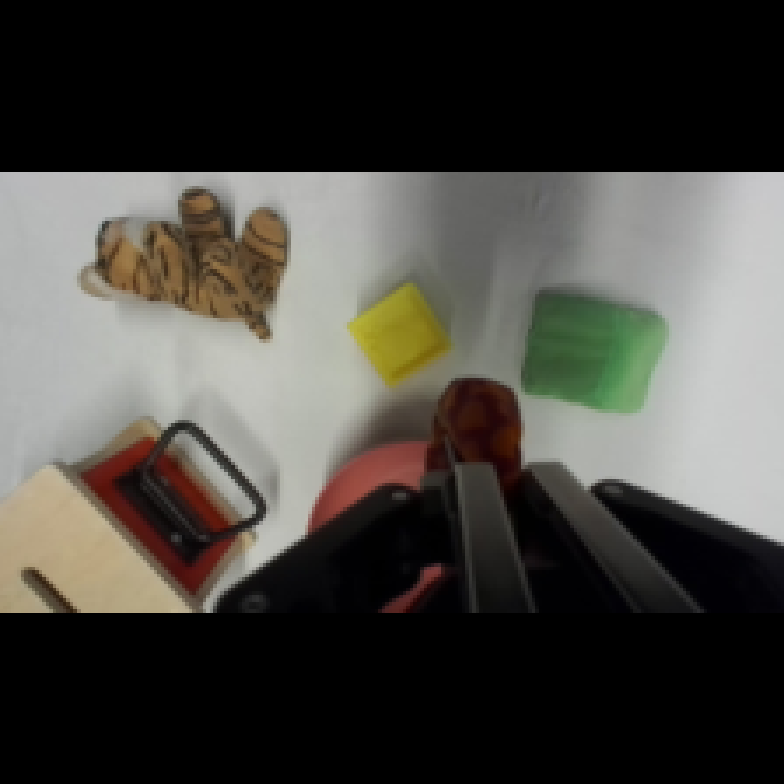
For a two-finger grasp, how wide is the yellow block at (400, 330)?
A. 2.1 inches B. 3.5 inches C. 1.3 inches D. 5.8 inches
A.
Estimate the distance between the camera and the yellow block at (400, 330).
A. 6.8 inches B. 20.5 inches C. 11.8 inches
C.
Estimate the camera's range to the green block at (596, 351).
A. 6.7 inches B. 11.8 inches
B.
